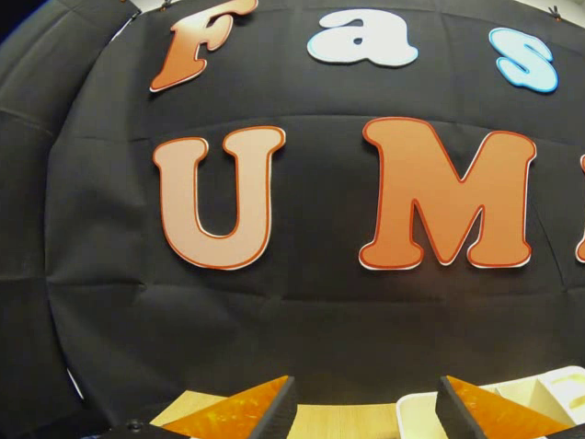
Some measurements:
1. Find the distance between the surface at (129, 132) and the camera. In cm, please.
64.5 centimetres
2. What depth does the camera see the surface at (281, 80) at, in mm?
561 millimetres
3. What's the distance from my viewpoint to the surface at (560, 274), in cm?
44.5 centimetres
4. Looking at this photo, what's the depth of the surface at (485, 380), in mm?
492 millimetres
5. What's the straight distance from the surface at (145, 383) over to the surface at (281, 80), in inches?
36.4 inches
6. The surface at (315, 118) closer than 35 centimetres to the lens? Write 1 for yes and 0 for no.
0
